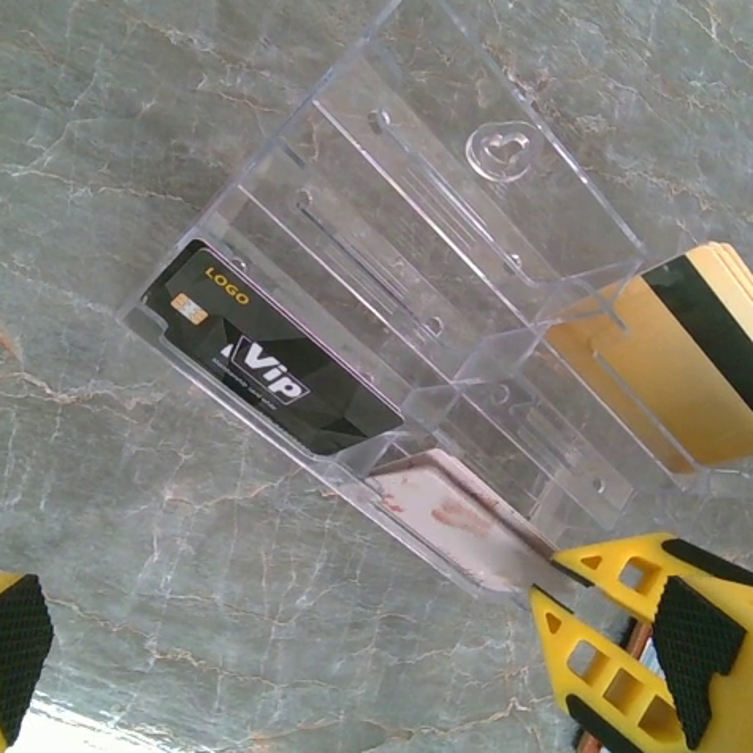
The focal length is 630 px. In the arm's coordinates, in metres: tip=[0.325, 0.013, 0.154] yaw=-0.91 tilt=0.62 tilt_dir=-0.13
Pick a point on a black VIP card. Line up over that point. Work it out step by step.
Black VIP card: pixel (263, 355)
Where the gripper would land: (171, 463)
Gap right in the picture ≈ 0.024 m
Gap up in the picture ≈ 0.038 m
Picture right, in the arm's axes = (cos(yaw), sin(yaw)) = (cos(-0.91), sin(-0.91)) = (0.614, -0.790)
Picture up, in the arm's axes = (-sin(yaw), cos(yaw)) = (0.790, 0.614)
Move = gap right · picture right + gap up · picture up = 0.024 · (0.614, -0.790) + 0.038 · (0.790, 0.614) = (0.045, 0.004) m
Goal = tip + move = (0.325, 0.013) + (0.045, 0.004) = (0.370, 0.017) m
Distance to move = √(0.045² + 0.004²) = 0.045 m
Lined up already (within 0.02 m)? 0.045 ≥ 0.02, so no
